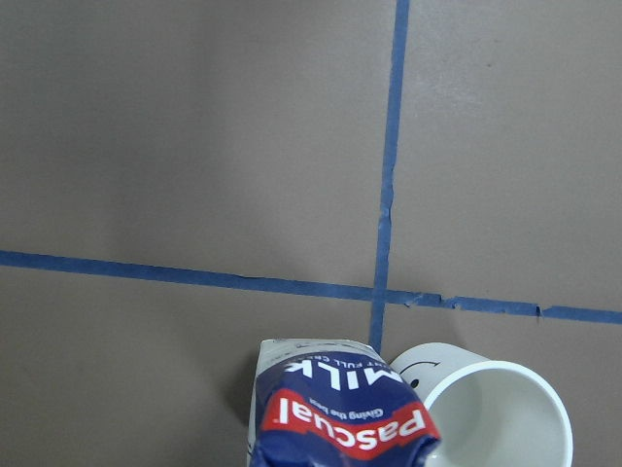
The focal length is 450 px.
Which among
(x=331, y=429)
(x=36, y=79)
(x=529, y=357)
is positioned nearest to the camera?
(x=331, y=429)

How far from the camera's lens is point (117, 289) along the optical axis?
1.001ft

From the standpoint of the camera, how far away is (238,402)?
312 millimetres

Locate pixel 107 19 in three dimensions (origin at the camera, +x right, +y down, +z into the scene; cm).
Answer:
(-14.3, -15.1, 31.5)

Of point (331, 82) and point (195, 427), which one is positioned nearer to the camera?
point (195, 427)

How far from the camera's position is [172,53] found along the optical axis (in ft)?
1.049

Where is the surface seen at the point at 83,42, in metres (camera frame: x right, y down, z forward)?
(-0.158, -0.134, 0.311)

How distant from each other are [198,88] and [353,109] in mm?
113

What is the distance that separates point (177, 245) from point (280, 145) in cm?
10.2

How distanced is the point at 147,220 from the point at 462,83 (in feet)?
0.839

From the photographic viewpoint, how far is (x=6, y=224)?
298mm

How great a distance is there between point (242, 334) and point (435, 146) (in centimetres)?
19.9

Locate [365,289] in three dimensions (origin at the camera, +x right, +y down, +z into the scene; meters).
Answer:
(0.040, 0.039, 0.329)

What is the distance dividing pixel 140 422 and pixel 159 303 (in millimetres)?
80

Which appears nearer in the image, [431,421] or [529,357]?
[431,421]

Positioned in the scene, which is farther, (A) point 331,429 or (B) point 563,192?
(B) point 563,192

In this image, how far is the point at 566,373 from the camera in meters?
0.346

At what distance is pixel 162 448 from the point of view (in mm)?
303

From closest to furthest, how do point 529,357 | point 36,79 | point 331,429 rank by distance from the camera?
point 331,429 → point 36,79 → point 529,357

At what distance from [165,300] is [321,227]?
0.391 feet

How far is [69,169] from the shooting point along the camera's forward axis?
0.305m

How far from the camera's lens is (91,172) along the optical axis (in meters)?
0.307

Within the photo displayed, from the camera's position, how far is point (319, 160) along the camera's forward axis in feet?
1.082
